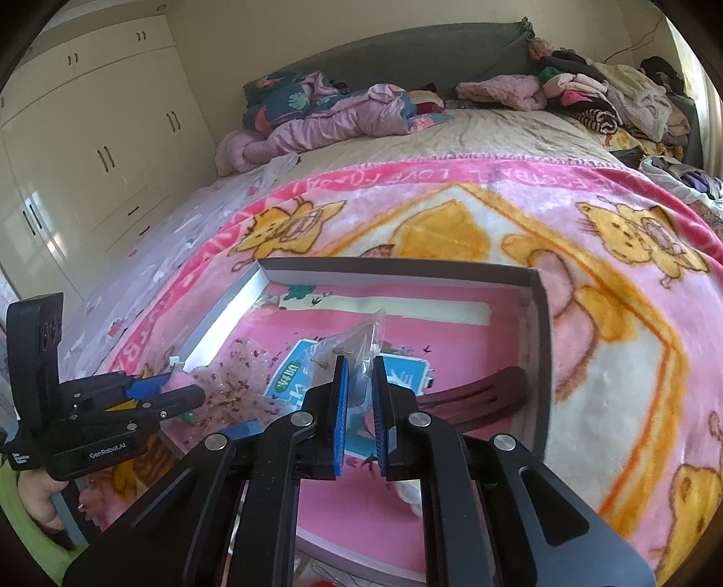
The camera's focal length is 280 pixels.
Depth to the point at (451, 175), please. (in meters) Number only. 0.460
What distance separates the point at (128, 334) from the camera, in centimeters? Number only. 38.4
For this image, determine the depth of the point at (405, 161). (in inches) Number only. 22.5
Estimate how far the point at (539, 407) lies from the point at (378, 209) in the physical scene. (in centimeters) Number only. 36.0
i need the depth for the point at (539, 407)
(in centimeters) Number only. 12.6
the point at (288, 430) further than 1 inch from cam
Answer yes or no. yes
